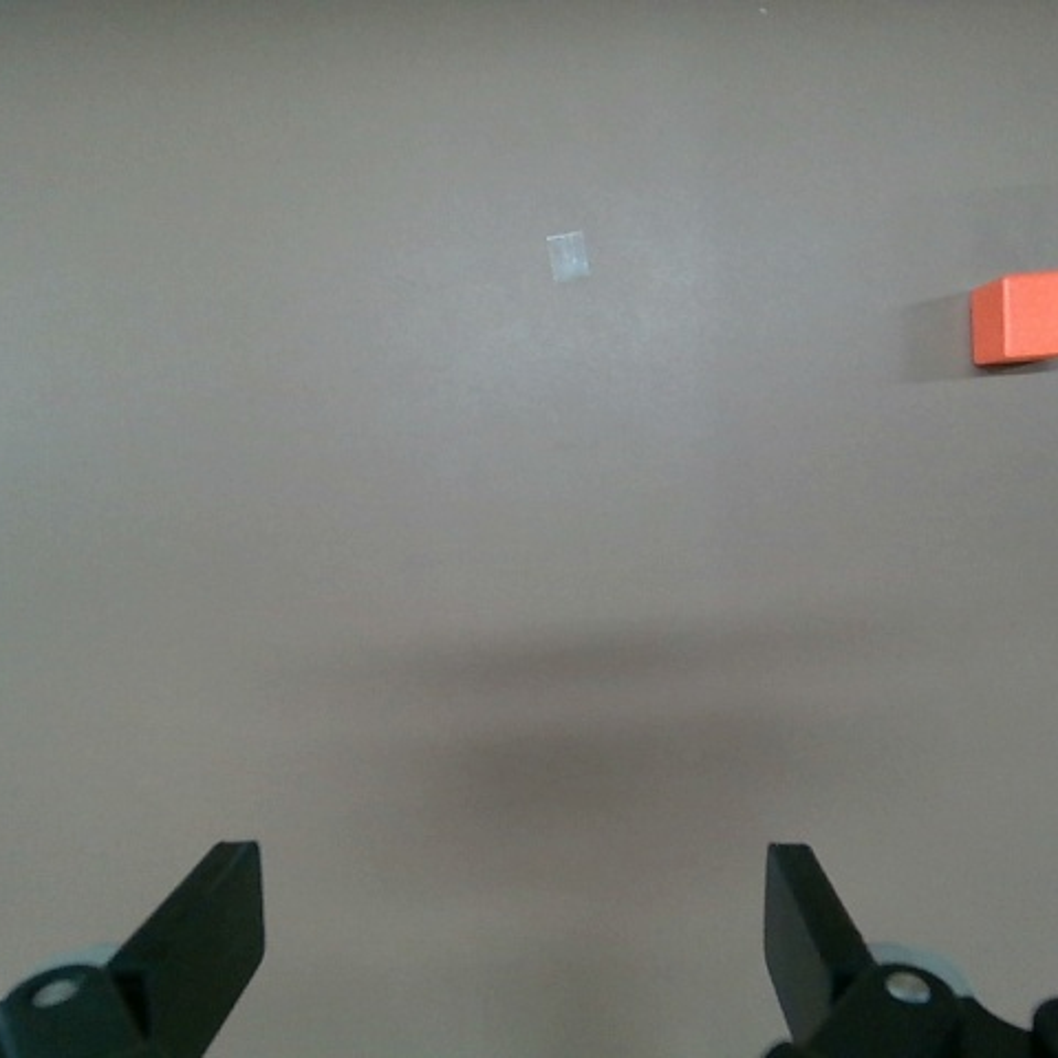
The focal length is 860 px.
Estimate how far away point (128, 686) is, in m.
0.611
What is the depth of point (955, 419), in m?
0.567
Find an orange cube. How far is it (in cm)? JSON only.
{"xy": [1028, 318], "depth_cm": 51.5}
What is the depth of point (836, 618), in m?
0.585
